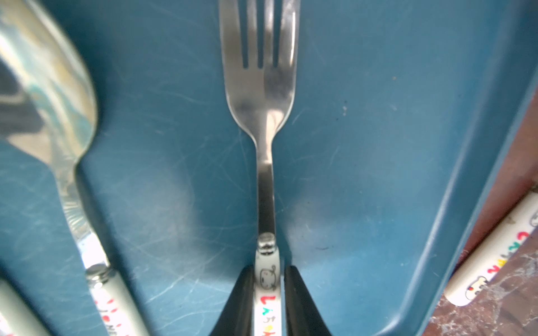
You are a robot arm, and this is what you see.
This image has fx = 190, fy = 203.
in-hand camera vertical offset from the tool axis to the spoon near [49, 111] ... 3.0 inches up
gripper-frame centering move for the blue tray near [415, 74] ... 2.2 inches to the right, 3.4 inches up
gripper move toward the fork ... 0.1 inches to the left, 3.2 inches up, 0.3 inches forward
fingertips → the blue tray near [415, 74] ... 4.1 inches
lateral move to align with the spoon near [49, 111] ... 2.5 inches to the left
